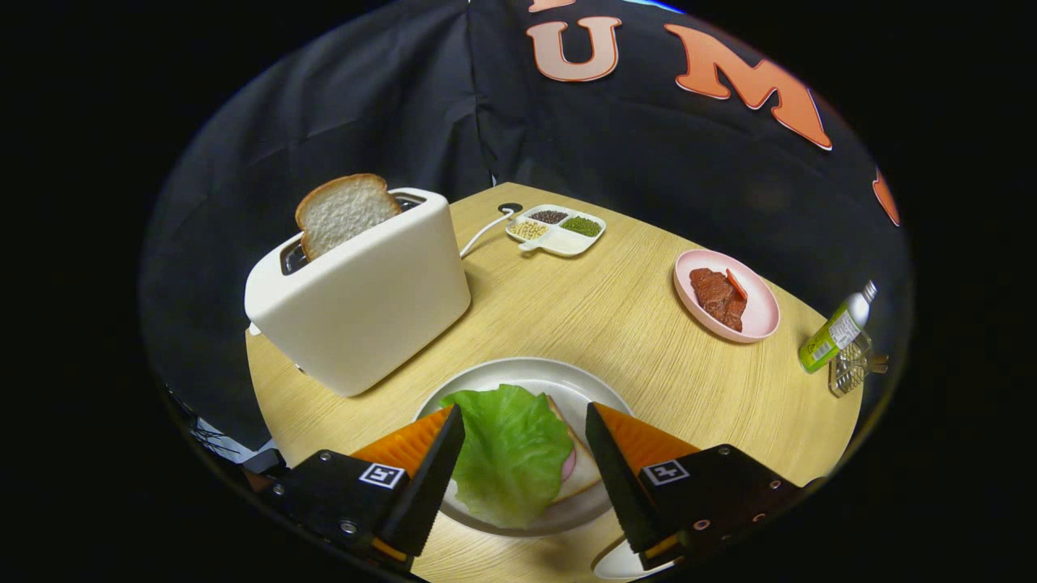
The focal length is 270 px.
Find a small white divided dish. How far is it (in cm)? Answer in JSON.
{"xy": [556, 228], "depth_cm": 44.9}
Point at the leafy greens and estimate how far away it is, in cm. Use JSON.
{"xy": [510, 453], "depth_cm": 17.4}
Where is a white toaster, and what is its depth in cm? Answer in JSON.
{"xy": [364, 300], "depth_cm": 18.8}
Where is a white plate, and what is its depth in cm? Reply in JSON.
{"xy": [527, 376], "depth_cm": 24.7}
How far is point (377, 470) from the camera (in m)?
0.062
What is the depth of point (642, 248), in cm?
43.7
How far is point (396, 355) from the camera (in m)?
0.248
